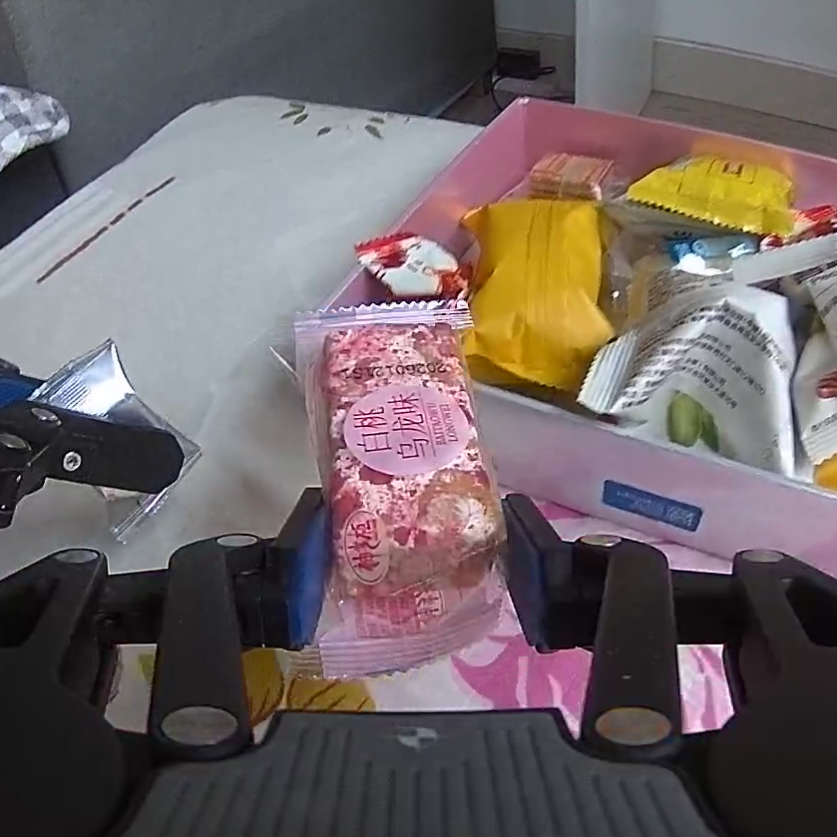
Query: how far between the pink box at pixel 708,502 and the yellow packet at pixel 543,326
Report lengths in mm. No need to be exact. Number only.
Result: 83
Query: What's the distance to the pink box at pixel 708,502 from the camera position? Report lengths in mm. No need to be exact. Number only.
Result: 201
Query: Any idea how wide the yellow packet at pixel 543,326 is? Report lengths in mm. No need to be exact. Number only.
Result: 45
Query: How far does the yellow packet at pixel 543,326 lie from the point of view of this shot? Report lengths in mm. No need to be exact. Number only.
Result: 250
